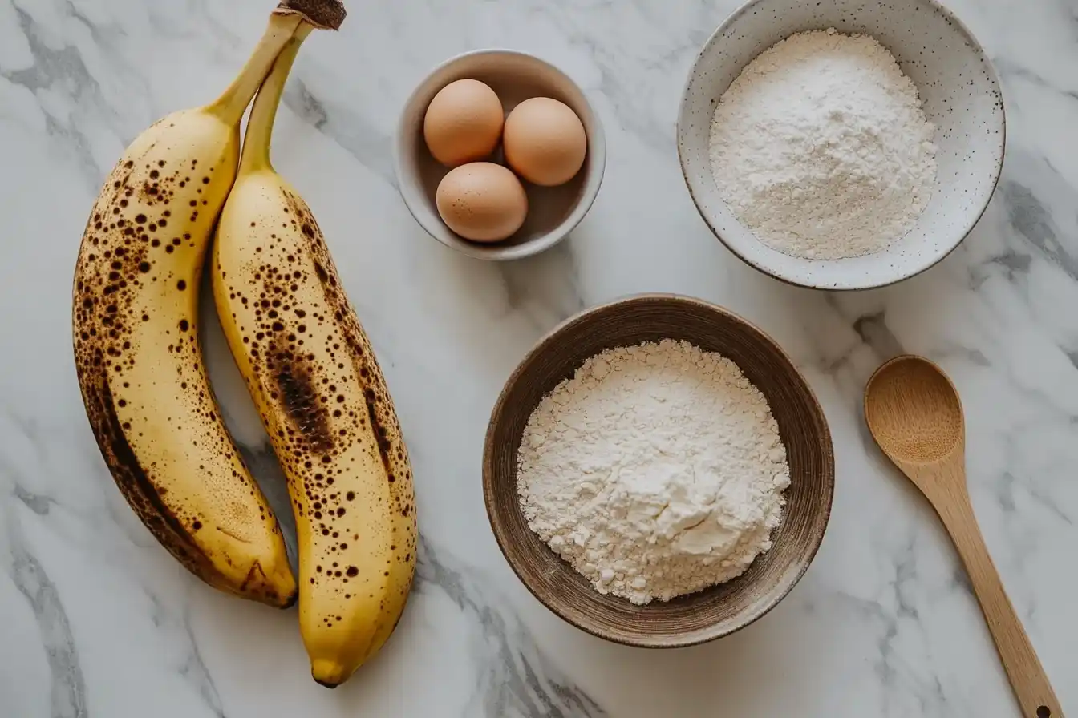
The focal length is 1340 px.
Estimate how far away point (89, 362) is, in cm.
68.2
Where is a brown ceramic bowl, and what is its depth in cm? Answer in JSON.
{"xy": [706, 602], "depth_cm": 70.1}
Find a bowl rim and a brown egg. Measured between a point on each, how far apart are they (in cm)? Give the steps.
Bowl rim: pixel (711, 309), depth ≈ 68.3 cm
Brown egg: pixel (482, 201), depth ≈ 67.3 cm
Difference in the image plane ≈ 12.8 cm
Depth difference = 68.3 − 67.3 = 1.0 cm
Distance = √(difference in the image plane² + depth difference²) = √(12.8² + 1.0²) = 12.8 cm
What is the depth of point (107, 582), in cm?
74.6
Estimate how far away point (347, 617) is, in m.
0.681
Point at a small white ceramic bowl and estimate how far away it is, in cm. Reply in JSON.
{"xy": [510, 93], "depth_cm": 72.6}
